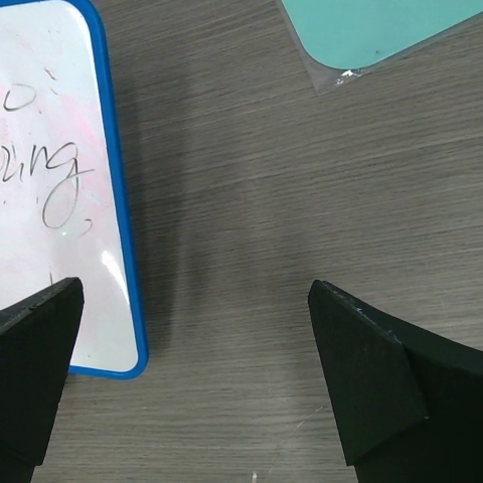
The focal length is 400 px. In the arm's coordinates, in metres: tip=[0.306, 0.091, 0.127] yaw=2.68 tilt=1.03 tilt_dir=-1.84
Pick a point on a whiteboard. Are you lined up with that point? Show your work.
Whiteboard: at (1, 188)
Going straight down, the gripper lands at: (249, 290)
Error right in the image: about -0.118 m
Error up in the image: about 0.053 m
Image right, in the arm's axes = (cos(yaw), sin(yaw)) = (cos(2.68), sin(2.68)) = (-0.895, 0.445)
Image up, in the arm's axes = (-sin(yaw), cos(yaw)) = (-0.445, -0.895)
Move = error right * image right + error up * image up = -0.118 * (-0.895, 0.445) + 0.053 * (-0.445, -0.895) = (0.082, -0.100) m
Goal = tip + move = (0.306, 0.091) + (0.082, -0.100) = (0.388, -0.009) m
Distance to move = sqrt(0.082^2 + (-0.100)^2) = 0.129 m
Lined up (within 0.02 m)? 0.129 >= 0.02, so no
